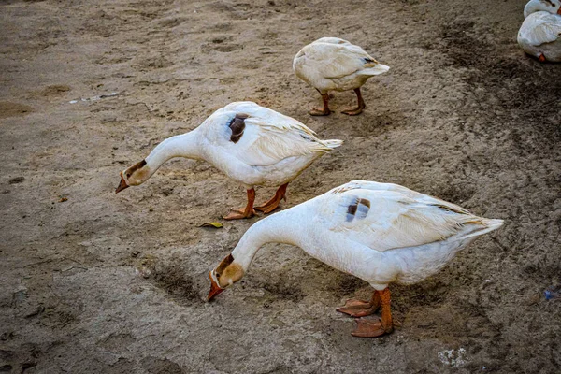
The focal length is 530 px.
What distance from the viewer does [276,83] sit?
630 centimetres

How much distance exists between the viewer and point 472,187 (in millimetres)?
4449

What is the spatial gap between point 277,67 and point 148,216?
2.91 m

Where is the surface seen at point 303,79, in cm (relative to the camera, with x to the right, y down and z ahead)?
(25, -116, 580)

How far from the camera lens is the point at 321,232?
3.34m

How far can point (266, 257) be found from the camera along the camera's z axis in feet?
13.2

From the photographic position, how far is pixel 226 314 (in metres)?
3.53

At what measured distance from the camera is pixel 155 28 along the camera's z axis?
777 cm

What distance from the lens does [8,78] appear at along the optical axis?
22.0 ft

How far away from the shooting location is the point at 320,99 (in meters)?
6.12

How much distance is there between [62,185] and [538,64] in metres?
5.24

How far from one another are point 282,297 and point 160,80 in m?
3.82

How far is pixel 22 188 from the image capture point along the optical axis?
15.6 ft

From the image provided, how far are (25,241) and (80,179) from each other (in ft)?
2.98

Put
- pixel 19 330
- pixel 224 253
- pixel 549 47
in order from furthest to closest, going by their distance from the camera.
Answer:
pixel 549 47 > pixel 224 253 > pixel 19 330

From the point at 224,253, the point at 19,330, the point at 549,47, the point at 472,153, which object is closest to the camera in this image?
the point at 19,330

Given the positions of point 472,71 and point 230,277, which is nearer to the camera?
point 230,277

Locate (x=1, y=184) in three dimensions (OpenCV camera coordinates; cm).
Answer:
(-251, -2, 481)

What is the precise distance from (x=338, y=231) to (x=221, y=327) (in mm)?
977

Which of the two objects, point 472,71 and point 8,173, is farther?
point 472,71

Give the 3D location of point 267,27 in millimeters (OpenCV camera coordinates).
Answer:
(-177, -2232, 7480)

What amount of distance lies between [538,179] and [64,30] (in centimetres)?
670
